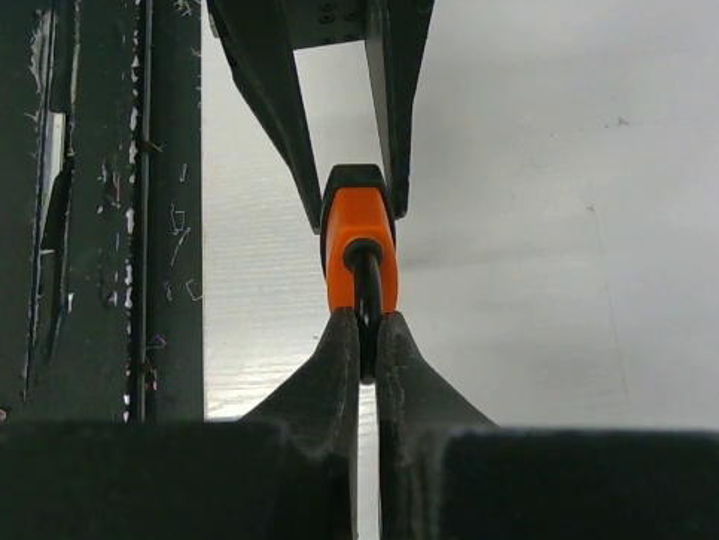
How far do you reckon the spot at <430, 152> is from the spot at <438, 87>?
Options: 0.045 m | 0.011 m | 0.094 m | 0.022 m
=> 0.045 m
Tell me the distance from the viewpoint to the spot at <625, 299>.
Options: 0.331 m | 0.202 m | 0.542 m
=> 0.331 m
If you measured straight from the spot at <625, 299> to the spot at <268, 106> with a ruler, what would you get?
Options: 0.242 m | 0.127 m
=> 0.242 m
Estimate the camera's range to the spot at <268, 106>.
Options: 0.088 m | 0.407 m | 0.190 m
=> 0.190 m
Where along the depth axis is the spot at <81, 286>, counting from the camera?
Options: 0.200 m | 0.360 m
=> 0.360 m
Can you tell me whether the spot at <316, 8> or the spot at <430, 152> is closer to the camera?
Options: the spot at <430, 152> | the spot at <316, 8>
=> the spot at <316, 8>
